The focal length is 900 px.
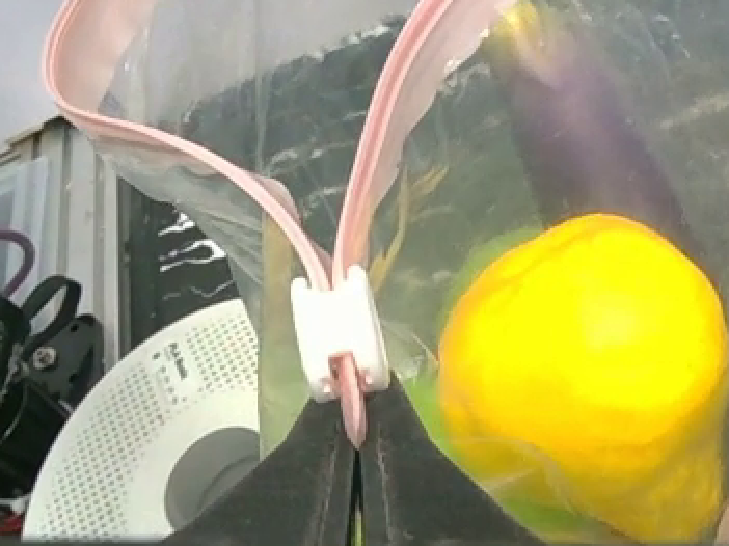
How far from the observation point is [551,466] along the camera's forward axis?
20.1cm

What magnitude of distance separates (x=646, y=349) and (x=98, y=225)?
51.5 cm

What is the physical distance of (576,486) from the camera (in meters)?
0.203

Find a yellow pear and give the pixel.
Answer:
[580, 366]

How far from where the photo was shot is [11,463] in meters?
0.467

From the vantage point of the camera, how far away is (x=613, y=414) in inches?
7.73

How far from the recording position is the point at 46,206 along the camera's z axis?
68.1cm

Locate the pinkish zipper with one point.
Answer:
[177, 146]

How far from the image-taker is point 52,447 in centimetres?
43.7

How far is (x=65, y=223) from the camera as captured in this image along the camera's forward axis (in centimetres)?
66.1

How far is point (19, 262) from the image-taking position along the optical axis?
0.648 m

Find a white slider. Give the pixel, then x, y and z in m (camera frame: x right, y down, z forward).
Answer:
(337, 331), at (-0.004, 0.008, 0.119)

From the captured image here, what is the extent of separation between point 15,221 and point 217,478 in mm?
361

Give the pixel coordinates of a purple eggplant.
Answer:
(572, 117)

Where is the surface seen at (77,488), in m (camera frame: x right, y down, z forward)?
(-0.132, 0.100, 0.416)

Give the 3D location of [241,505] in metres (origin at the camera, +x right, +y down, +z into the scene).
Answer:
(-0.012, 0.023, 0.089)
